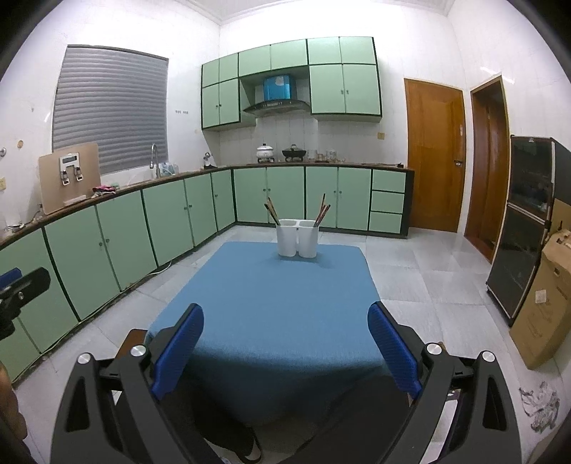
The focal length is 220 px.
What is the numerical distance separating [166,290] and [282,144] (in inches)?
93.59

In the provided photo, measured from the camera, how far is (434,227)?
2.566m

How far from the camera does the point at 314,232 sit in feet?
2.500

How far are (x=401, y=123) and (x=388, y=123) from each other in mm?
173

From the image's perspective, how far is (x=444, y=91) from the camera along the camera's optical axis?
1.797 metres

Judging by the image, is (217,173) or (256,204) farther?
(256,204)

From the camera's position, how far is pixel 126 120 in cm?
152.6

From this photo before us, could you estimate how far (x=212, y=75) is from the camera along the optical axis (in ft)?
7.450

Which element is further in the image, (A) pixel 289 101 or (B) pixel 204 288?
(A) pixel 289 101

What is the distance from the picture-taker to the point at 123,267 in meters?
1.327

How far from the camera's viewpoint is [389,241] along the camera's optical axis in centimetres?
220.3

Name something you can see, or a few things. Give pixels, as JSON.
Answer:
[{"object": "black cabinet", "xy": [524, 221]}, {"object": "cardboard box", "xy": [542, 303]}]

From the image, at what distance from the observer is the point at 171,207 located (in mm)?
1760

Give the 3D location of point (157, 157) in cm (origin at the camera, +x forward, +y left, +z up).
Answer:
(205.4, 146.1, 97.5)

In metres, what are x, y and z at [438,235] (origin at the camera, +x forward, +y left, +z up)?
(2.358, -1.986, 0.099)

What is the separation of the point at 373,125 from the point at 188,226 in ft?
8.228

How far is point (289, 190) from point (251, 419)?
2323mm

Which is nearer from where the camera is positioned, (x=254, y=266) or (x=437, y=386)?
(x=437, y=386)
